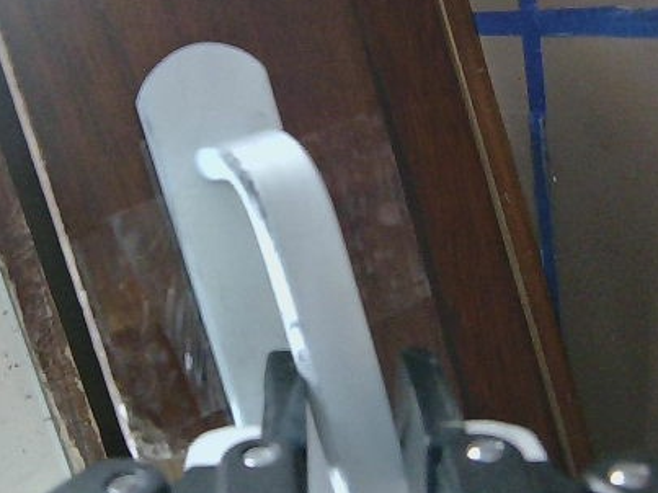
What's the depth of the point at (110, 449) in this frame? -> 26.0 cm
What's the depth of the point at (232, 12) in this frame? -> 16.9 cm
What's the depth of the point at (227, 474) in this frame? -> 10.5 cm
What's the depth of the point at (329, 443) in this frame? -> 13.9 cm
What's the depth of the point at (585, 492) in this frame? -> 10.5 cm
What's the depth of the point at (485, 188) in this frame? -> 31.9 cm
